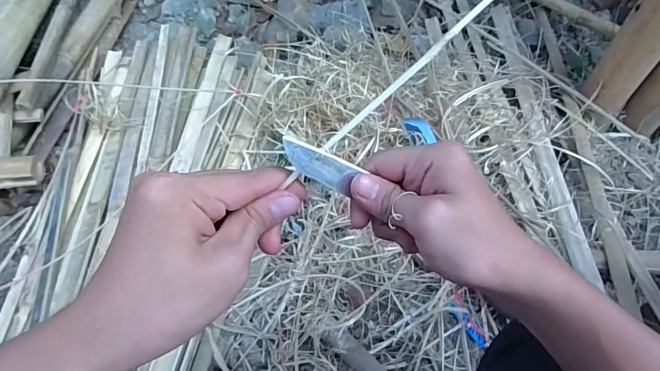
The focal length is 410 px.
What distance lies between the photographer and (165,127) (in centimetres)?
80.8

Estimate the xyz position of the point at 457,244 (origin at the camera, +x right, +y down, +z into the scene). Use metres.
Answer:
(0.067, 0.031, 0.212)

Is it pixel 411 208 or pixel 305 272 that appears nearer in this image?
pixel 411 208

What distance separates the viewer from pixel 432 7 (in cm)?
107.3

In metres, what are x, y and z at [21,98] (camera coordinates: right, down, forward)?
(-0.570, -0.161, 0.791)

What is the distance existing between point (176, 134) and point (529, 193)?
0.659m

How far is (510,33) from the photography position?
1.008m

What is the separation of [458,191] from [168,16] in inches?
41.42

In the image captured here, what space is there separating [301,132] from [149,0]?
1.946 ft

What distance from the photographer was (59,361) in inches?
7.08

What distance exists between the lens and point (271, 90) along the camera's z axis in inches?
32.27

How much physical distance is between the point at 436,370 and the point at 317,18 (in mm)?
852

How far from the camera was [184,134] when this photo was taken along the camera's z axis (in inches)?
31.51

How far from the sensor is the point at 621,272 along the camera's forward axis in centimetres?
60.2

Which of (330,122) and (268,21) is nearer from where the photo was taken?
(330,122)

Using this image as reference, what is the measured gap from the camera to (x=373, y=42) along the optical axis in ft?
3.076

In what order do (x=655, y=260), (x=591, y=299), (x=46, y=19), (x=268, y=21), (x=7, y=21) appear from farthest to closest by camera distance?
(x=268, y=21) → (x=46, y=19) → (x=7, y=21) → (x=655, y=260) → (x=591, y=299)

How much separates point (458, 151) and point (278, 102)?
629mm

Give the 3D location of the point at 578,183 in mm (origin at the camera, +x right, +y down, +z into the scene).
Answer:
(456, -4, 738)

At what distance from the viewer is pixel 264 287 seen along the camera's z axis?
710mm

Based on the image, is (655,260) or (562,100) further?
(562,100)

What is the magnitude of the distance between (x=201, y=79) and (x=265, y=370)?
1.907ft

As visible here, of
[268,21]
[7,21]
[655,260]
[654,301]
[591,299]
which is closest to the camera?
[591,299]
